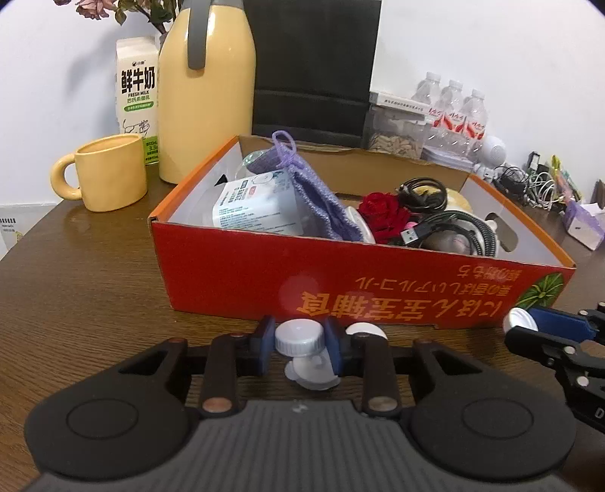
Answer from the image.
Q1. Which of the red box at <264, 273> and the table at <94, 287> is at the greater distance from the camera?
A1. the table

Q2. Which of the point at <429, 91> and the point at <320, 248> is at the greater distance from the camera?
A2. the point at <429, 91>

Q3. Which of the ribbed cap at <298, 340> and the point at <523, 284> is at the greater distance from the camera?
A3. the point at <523, 284>

